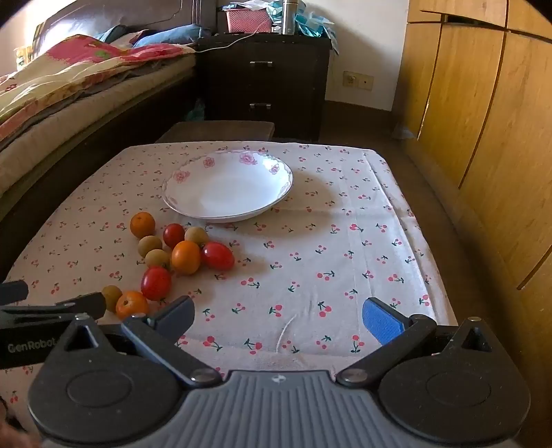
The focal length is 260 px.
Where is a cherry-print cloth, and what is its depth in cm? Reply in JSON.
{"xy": [344, 240], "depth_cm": 30.9}
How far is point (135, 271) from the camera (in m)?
0.261
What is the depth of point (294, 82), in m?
0.935
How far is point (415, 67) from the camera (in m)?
0.916
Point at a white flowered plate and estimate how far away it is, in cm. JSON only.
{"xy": [221, 185], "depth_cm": 37.9}
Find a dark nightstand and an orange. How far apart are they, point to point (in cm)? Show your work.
Dark nightstand: at (269, 77), depth: about 92.4 cm
Orange: at (186, 252), depth: about 25.2 cm
Difference in the image plane: about 69.9 cm
Depth difference = 92.4 - 25.2 = 67.2 cm
Distance = sqrt(difference in the image plane^2 + depth difference^2) = sqrt(69.9^2 + 67.2^2) = 97.0 cm
